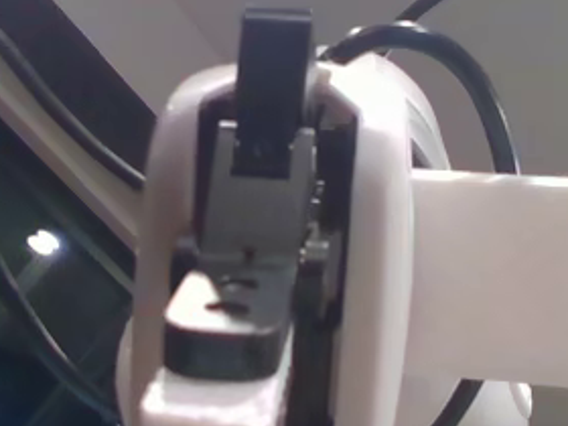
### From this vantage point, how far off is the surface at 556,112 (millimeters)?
The surface at 556,112 sits about 2265mm away.

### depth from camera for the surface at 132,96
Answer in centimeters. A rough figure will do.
Its depth is about 246cm.

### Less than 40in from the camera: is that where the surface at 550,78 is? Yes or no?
no

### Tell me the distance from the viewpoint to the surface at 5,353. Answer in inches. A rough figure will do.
Looks like 130in.

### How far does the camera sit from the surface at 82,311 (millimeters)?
3369mm, roughly.

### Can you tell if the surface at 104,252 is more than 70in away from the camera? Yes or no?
yes

